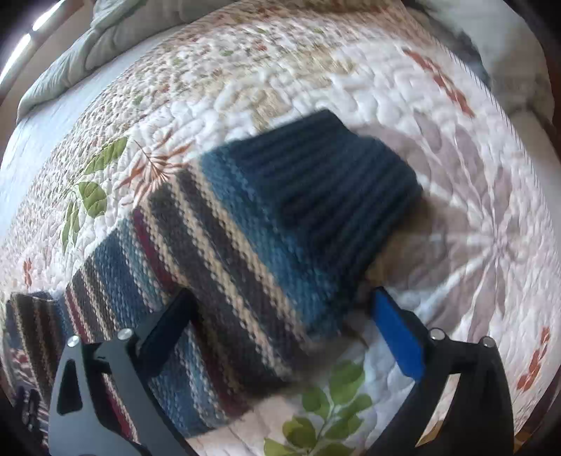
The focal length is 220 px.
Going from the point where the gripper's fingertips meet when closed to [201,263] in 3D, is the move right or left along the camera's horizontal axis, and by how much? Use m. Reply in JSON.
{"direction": "left", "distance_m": 0.035}

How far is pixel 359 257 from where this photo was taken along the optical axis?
3.24 inches

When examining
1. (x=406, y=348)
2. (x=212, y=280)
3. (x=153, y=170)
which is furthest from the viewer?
(x=153, y=170)

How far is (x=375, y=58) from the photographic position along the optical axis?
0.421ft

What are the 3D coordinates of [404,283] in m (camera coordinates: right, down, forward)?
(0.060, 0.026, 0.091)

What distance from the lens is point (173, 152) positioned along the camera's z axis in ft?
0.40

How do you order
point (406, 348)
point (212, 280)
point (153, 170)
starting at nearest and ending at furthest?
1. point (406, 348)
2. point (212, 280)
3. point (153, 170)

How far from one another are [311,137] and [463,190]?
103mm

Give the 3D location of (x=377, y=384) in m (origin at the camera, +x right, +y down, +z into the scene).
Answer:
(0.047, 0.077, 0.080)

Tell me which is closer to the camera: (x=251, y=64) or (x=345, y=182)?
(x=345, y=182)

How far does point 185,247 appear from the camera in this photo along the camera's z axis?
0.285 ft

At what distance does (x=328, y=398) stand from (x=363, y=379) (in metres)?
0.02

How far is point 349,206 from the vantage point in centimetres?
8.6

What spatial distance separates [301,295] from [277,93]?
12.8 cm

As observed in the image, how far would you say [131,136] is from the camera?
133 mm

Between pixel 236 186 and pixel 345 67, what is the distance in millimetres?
135

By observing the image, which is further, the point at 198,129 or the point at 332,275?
the point at 198,129

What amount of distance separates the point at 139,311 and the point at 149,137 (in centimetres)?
12.3

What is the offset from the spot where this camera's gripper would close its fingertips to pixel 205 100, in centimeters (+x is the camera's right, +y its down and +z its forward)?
(-5.7, -13.3, 0.2)

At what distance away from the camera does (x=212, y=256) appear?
0.278 feet

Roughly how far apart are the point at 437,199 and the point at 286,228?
3.59 inches

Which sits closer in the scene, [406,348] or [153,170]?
[406,348]

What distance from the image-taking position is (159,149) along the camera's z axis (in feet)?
0.41

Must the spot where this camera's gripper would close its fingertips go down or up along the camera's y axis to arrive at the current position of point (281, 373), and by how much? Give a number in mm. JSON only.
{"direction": "down", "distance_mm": 23}

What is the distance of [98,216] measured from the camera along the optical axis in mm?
120

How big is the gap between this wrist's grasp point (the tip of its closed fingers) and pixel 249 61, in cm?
18.0

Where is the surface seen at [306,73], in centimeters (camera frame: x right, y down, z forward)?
(1.8, -11.7, 12.9)
